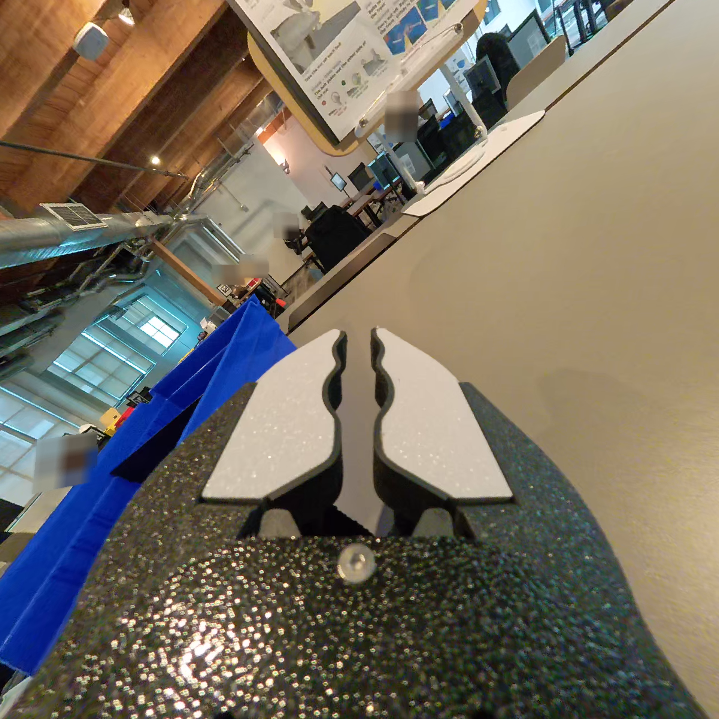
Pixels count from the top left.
Query: quick q: pixel (173, 64) under 100 centimeters from the cam? True or false?
Result: false
Query: Estimate depth: pixel (364, 299). (Unit: cm)
Result: 42.1
Query: Estimate how far pixel (90, 125) lies from pixel (173, 64) in the physical scene. (Unit: cm)
Result: 113.8
